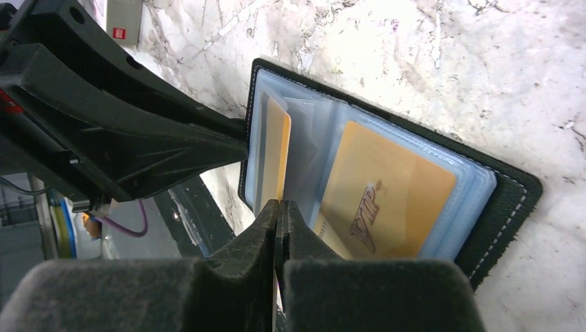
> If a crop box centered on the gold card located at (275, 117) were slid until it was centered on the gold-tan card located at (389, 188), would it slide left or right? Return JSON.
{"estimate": "right"}
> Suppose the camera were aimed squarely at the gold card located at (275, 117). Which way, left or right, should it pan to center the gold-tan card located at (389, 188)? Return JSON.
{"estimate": "right"}
